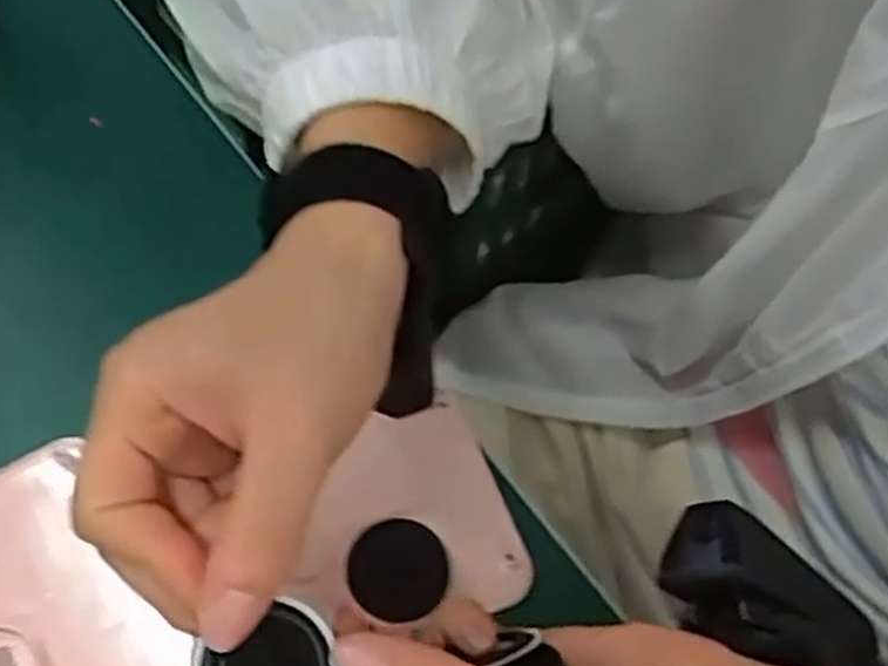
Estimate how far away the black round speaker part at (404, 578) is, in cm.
35.1
